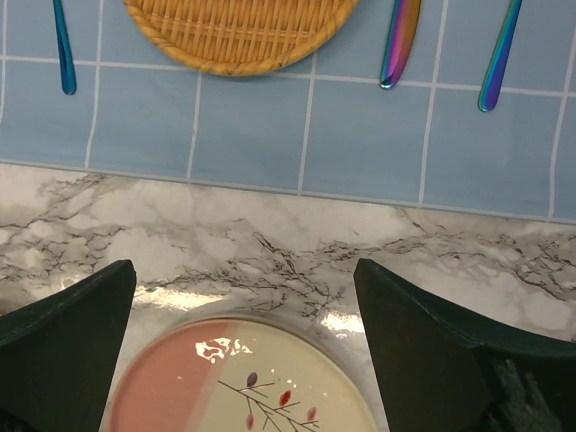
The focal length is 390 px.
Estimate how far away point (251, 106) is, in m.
0.28
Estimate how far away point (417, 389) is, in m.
0.09
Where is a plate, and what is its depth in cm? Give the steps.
Pixel: (223, 385)
Edge pixels: (118, 386), (354, 386)
Size in pixels = 354 − 118 = 236 px
Physical size ≈ 17.8 cm
Depth = focal length × physical size ÷ size in pixels = 390 × 17.8 ÷ 236 = 29.4 cm
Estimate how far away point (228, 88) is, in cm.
28.5
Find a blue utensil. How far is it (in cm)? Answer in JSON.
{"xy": [68, 74], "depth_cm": 30.3}
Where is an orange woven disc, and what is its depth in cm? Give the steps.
Pixel: (219, 24)
Edge pixels: (138, 25), (341, 25)
Size in pixels = 341 − 138 = 203 px
Physical size ≈ 13.6 cm
Depth = focal length × physical size ÷ size in pixels = 390 × 13.6 ÷ 203 = 26.1 cm
